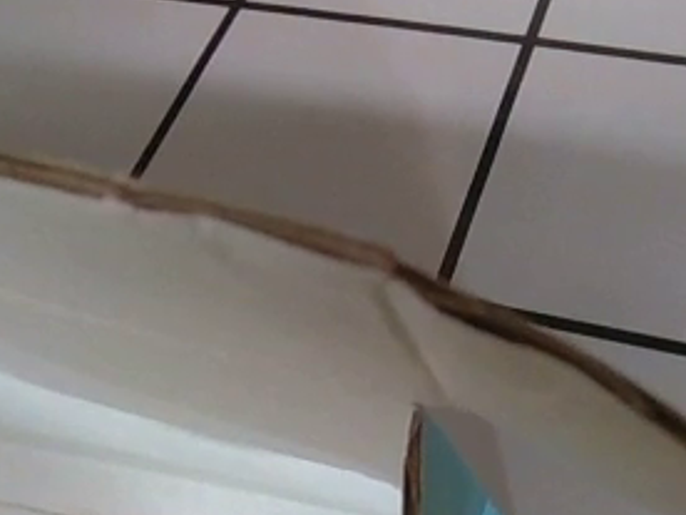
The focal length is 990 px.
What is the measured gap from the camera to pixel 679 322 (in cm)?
23.8

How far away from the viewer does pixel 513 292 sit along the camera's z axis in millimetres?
252

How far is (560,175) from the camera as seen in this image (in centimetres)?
27.4

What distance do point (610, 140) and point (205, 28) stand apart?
5.51 inches

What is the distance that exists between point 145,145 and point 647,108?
0.149 meters

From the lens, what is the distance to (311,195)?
0.927ft

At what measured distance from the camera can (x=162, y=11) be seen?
344mm

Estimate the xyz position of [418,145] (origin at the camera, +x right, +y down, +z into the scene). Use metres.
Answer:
(0.022, -0.032, 0.288)

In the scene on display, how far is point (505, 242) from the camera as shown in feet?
0.858

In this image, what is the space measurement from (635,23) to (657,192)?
6.9 cm

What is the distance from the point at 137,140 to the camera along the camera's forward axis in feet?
1.006

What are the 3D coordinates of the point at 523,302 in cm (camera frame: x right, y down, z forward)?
(4.6, 1.2, 25.0)

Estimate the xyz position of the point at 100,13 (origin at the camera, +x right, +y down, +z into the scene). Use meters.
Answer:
(-0.083, -0.083, 0.348)

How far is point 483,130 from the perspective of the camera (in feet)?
0.944

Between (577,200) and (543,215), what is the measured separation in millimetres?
11

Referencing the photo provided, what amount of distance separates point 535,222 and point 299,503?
112 millimetres

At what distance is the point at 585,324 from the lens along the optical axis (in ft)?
0.796
